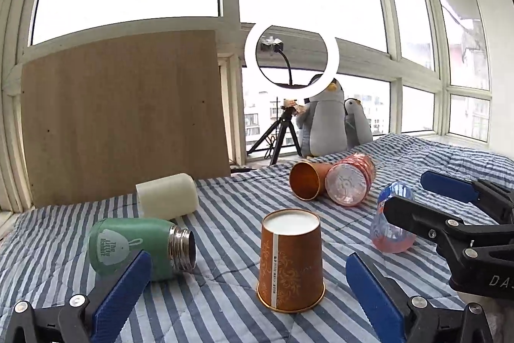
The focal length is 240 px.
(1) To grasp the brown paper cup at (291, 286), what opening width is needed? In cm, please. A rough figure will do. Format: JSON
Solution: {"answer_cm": 6}
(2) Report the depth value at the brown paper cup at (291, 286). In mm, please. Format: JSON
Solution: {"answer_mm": 194}
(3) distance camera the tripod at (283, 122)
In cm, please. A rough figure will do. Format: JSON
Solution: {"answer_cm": 66}
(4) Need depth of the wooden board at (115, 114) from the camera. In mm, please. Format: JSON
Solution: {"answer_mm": 477}
